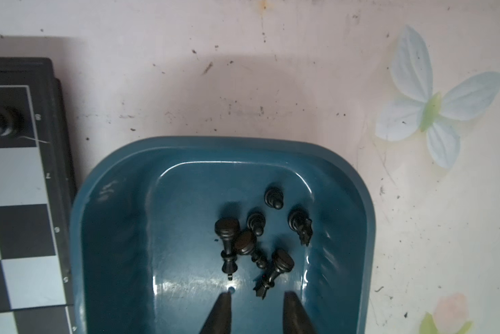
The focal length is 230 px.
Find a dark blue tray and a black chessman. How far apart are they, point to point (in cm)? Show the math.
Dark blue tray: pixel (153, 197), depth ≈ 17.7 cm
Black chessman: pixel (282, 261), depth ≈ 18.0 cm
Difference across the image ≈ 11.1 cm
Depth difference = 18.0 − 17.7 = 0.3 cm
Straight-line distance = √(difference across the image² + depth difference²) = √(11.1² + 0.3²) = 11.1 cm
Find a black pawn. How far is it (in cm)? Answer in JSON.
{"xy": [246, 240], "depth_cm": 17.6}
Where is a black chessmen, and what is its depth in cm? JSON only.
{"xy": [300, 223], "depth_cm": 17.6}
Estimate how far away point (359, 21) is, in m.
0.18
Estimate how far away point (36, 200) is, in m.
0.15
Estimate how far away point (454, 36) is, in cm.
18.6
